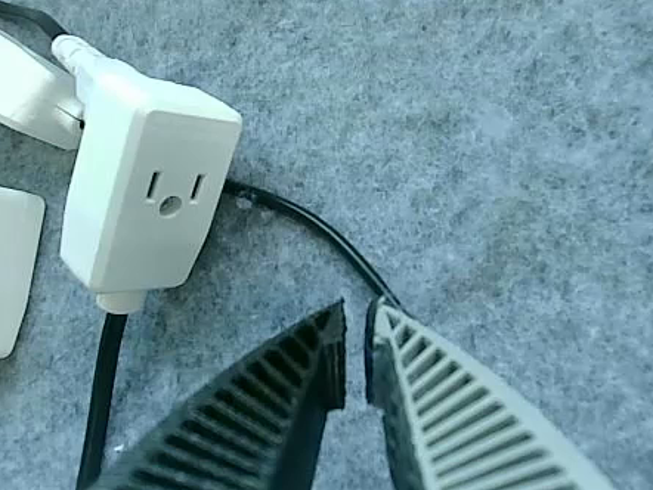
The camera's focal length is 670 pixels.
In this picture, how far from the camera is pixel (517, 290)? 13.8 centimeters
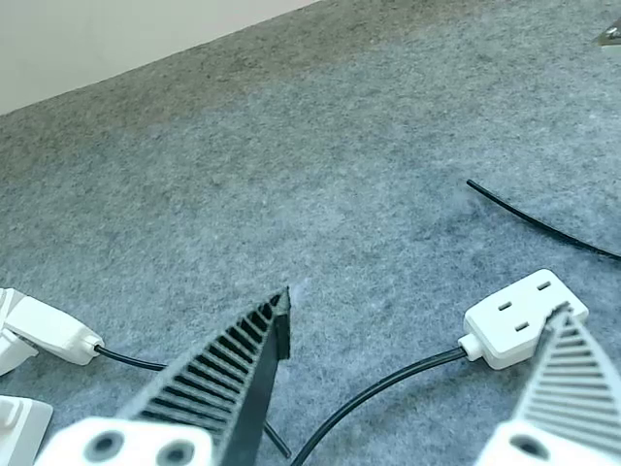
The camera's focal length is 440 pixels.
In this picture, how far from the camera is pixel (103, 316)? 26.5 centimeters
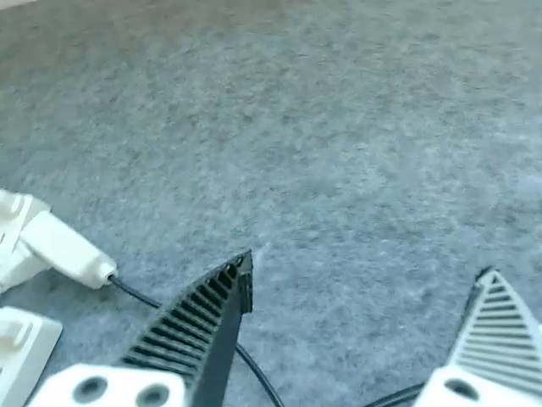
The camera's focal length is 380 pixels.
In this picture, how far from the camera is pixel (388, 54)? 26.3 centimeters
